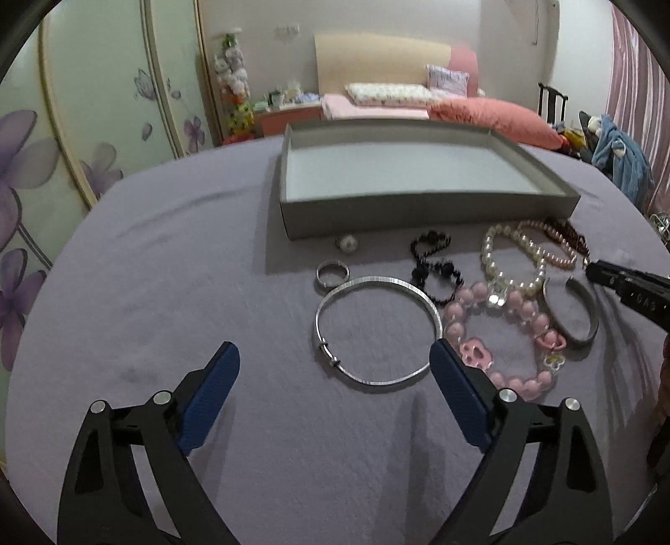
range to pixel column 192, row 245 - 20.1 cm.
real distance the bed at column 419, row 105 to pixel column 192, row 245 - 184.8 cm.
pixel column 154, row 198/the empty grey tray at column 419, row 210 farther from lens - Pixel column 154, row 198.
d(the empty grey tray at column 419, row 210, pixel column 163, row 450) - 19.7 cm.
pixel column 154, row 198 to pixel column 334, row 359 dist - 31.0 cm.
